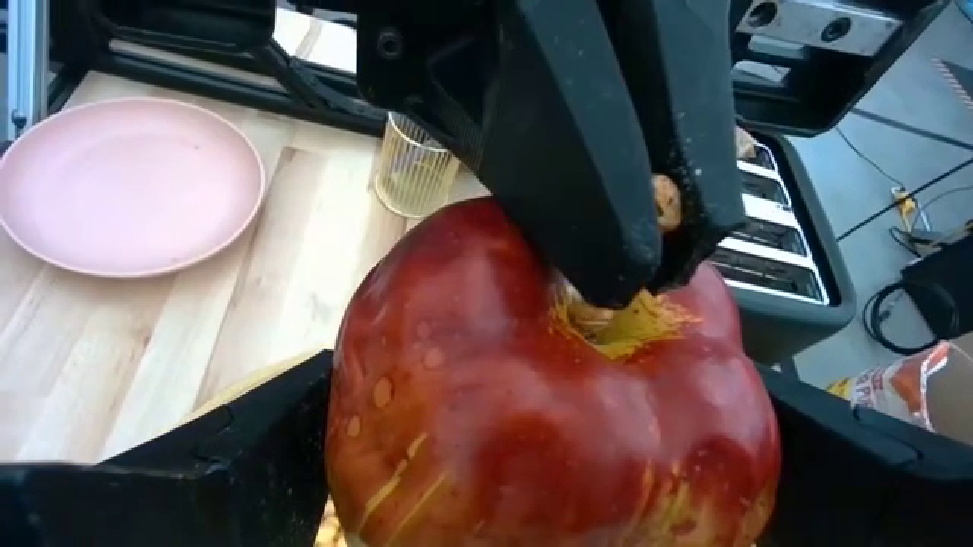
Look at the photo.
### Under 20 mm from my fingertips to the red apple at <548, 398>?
No.

